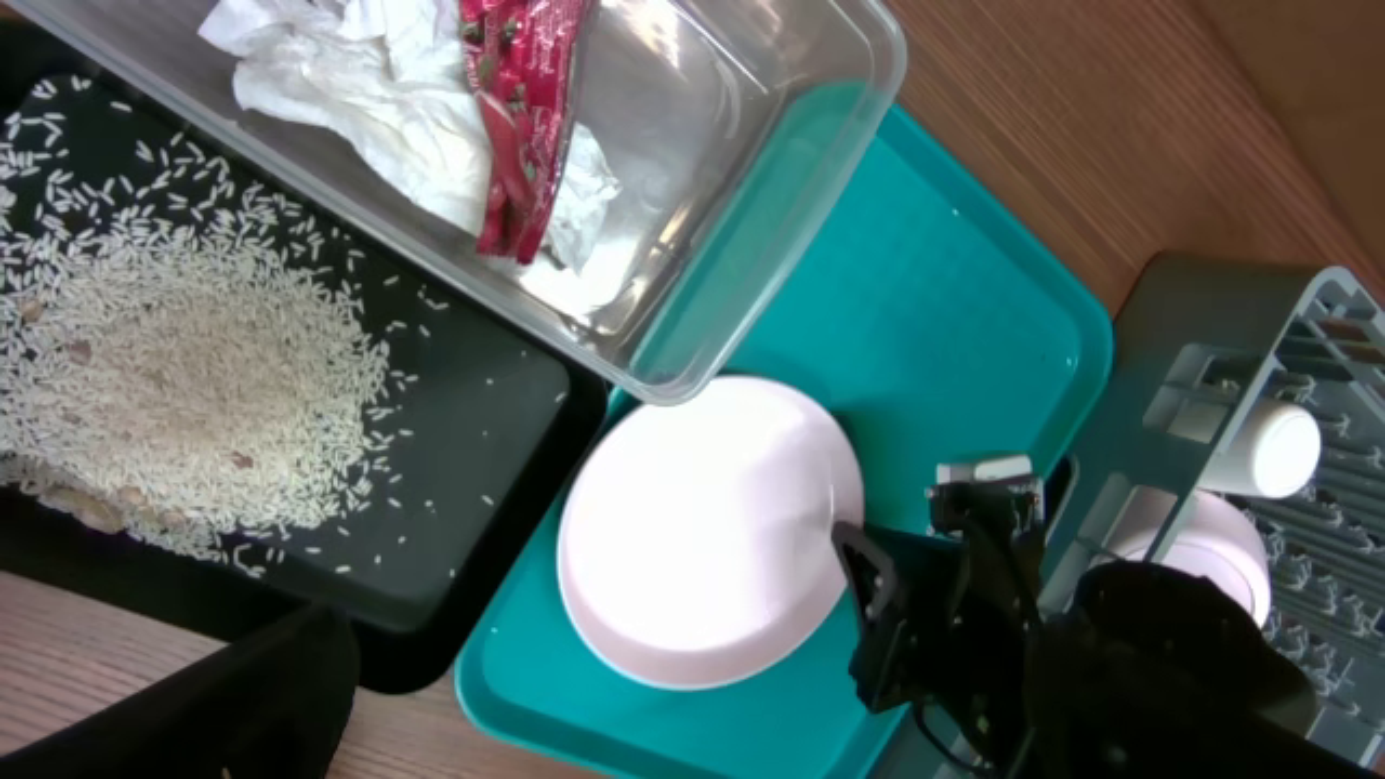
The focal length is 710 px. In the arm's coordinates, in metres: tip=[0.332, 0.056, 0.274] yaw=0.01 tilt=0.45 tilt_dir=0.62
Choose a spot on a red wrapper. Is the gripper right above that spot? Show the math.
Red wrapper: at (522, 33)
Spot straight below the gripper: (488, 350)
Gap right in the picture ≈ 0.014 m
Gap up in the picture ≈ 0.137 m
Picture right, in the arm's axes = (cos(yaw), sin(yaw)) = (cos(0.01), sin(0.01)) = (1.000, 0.010)
Picture up, in the arm's axes = (-sin(yaw), cos(yaw)) = (-0.010, 1.000)
Move = gap right × picture right + gap up × picture up = 0.014 × (1.000, 0.010) + 0.137 × (-0.010, 1.000) = (0.013, 0.137) m
Target = tip + move = (0.332, 0.056) + (0.013, 0.137) = (0.345, 0.193) m
Length of the move = √(0.013² + 0.137²) = 0.138 m
Lined up (within 0.02 m)? 0.138 ≥ 0.02, so no
